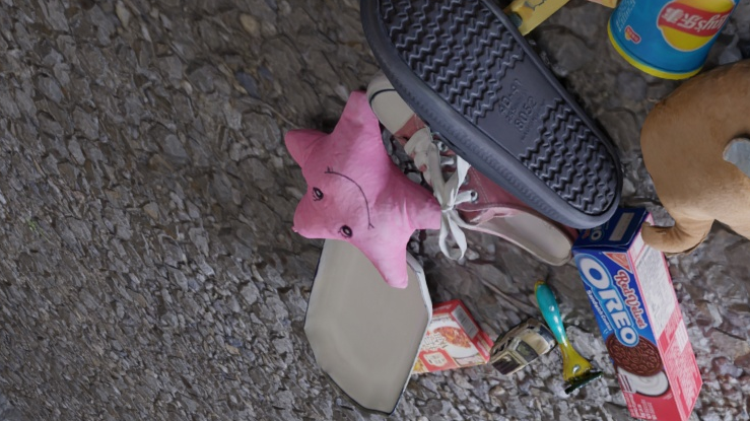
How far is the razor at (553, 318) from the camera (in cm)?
91.6
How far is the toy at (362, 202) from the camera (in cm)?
91.9
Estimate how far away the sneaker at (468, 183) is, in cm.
80.6
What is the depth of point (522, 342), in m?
0.944
